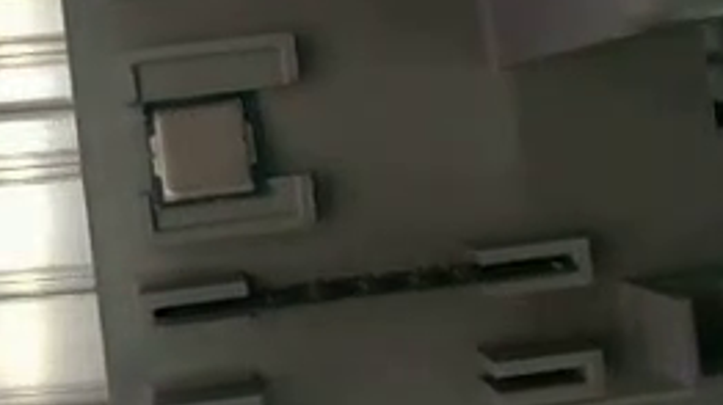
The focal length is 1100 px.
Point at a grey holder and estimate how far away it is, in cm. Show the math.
Pixel: (431, 213)
Edge pixels: (83, 163), (711, 91)
Size in pixels = √((711 - 83)² + (163 - 91)²) = 632 px
Actual size ≈ 21.8 cm
Depth = focal length · actual size / size in pixels = 1100 · 21.8 / 632 = 37.9 cm
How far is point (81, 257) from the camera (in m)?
0.38
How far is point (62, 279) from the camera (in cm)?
37.4
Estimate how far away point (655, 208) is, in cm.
37.4
